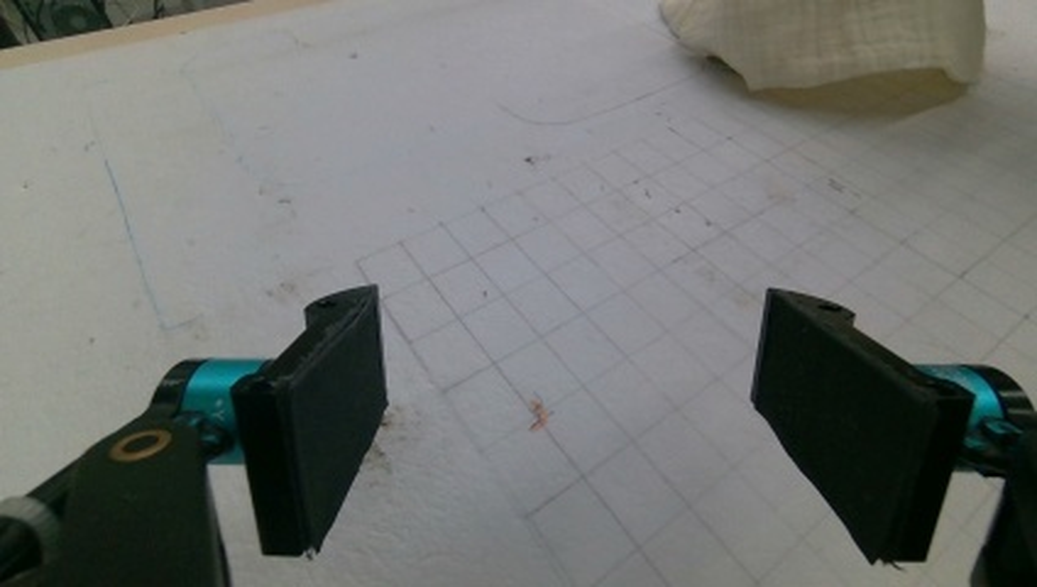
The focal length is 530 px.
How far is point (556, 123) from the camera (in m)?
0.284
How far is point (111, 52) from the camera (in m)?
0.328
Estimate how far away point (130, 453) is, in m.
0.062
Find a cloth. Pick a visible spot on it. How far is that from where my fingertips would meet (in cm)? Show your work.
Where the fingertips would meet: at (564, 328), depth ≈ 11.4 cm
Cloth: at (845, 42), depth ≈ 29.5 cm
Forward = object depth - fingertip depth = 29.5 - 11.4 = 18.1 cm
Right of the fingertips ≈ 17.3 cm
Down from the fingertips ≈ -14.8 cm
Straight-line distance = √(forward² + right² + down²) = √(18.1² + 17.3² + (-14.8)²) = 29.1 cm
